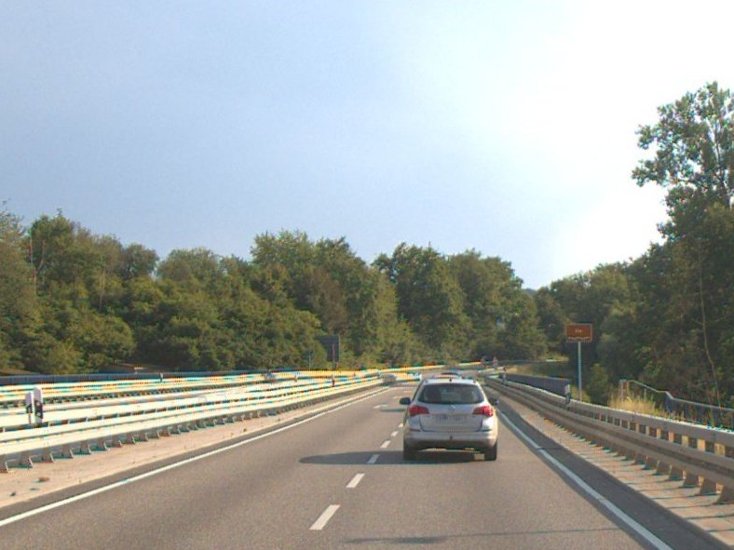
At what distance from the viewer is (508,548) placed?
1432cm

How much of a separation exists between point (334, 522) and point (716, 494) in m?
5.11

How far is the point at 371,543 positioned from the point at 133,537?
2518 mm

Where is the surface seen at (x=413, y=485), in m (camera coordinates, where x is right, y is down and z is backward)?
(0.71, 3.08, -22.97)

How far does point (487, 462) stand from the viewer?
1122 inches

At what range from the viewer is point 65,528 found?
16561 mm

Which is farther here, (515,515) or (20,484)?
(20,484)

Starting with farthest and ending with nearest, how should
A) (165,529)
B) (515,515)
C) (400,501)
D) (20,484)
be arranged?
1. (20,484)
2. (400,501)
3. (515,515)
4. (165,529)

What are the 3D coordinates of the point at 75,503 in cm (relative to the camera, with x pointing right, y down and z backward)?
(-372, 280, -1944)

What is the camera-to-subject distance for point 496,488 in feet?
72.5

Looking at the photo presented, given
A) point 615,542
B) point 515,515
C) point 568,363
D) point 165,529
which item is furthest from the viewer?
point 568,363

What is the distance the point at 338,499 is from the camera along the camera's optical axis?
20.1 metres

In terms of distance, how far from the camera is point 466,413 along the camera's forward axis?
26842mm

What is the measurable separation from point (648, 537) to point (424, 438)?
38.5ft

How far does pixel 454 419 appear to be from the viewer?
26.8 metres

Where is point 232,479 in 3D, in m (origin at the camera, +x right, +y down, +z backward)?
(-2.17, 3.15, -24.31)

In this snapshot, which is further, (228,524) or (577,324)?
(577,324)

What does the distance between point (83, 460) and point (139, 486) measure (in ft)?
19.1

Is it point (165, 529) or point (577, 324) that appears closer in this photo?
point (165, 529)

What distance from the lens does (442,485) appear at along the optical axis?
2286 centimetres

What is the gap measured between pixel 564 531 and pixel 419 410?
11125mm

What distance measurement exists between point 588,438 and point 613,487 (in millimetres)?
12773

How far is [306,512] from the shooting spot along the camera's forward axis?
18.4 metres
